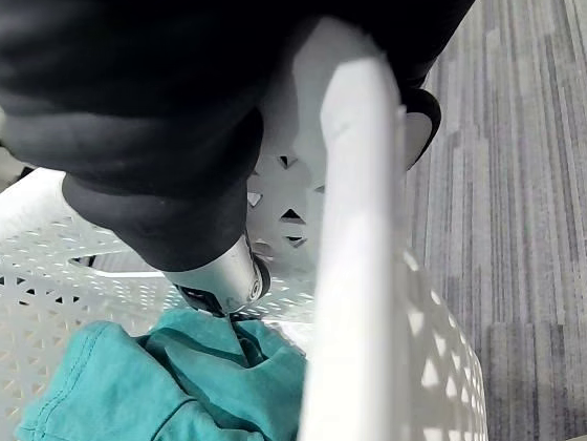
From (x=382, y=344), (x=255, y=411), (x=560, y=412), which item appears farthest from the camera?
(x=560, y=412)

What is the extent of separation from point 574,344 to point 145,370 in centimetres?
63.3

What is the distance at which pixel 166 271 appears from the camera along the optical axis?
0.084 meters

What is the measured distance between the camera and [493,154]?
2.326ft

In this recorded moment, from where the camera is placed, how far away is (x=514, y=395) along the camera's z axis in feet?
1.743

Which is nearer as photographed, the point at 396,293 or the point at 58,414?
the point at 396,293

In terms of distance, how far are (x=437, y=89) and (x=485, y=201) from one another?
1.212ft

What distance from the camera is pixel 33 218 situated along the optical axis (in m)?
0.130

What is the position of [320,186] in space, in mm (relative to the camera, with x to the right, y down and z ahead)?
(7, -9, 82)

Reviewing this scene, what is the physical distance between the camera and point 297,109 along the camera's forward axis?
0.062 metres

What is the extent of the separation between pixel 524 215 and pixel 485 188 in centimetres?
9.8

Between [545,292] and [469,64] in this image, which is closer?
[545,292]

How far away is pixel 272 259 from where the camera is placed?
11.7 cm

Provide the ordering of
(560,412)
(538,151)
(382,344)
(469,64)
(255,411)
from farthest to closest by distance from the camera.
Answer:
(469,64) → (538,151) → (560,412) → (255,411) → (382,344)

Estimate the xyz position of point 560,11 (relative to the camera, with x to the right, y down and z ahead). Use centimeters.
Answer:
(58.6, -46.0, 71.6)

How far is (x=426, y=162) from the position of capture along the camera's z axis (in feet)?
2.704

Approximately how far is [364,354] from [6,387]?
240mm

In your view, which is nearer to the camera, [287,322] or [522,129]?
[287,322]

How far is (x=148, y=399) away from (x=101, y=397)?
0.083ft

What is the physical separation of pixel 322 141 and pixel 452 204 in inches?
29.72

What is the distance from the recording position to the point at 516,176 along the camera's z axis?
660 mm

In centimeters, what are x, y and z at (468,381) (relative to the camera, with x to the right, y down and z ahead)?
(5.7, 5.3, 10.6)

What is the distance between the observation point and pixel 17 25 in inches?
1.35
